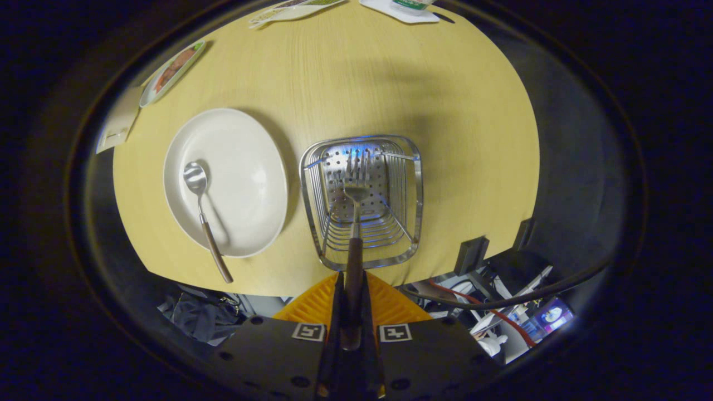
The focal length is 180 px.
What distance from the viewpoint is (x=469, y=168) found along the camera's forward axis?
21.8 centimetres

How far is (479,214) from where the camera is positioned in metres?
0.247

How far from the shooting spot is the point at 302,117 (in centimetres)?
17.6

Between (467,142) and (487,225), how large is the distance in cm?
16.4

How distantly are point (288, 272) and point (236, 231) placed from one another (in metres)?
0.105

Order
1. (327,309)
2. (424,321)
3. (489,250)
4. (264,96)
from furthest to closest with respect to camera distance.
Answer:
(489,250) → (264,96) → (327,309) → (424,321)

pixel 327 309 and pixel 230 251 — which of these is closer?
pixel 327 309

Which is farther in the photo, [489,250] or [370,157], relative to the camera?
[489,250]

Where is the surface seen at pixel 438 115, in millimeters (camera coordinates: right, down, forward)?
(100, -135, 189)

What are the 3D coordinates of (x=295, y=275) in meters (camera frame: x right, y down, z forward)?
(-0.101, 0.120, 0.254)

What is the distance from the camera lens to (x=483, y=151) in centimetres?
21.1

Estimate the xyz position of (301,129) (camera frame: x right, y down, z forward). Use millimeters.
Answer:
(-67, -102, 181)

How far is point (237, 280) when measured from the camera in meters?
0.251

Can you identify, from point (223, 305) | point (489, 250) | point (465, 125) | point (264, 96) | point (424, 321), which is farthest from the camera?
point (223, 305)

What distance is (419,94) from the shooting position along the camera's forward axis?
178 millimetres

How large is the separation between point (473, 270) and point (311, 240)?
301 millimetres

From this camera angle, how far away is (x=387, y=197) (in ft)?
0.703

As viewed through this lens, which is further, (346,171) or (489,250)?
(489,250)

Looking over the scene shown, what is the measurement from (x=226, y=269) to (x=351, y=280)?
19.4 cm

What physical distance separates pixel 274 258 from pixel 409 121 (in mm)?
280

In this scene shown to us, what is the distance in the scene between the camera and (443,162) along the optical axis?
0.212 metres

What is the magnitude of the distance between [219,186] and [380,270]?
0.272 metres

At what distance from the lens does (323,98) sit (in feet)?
0.562
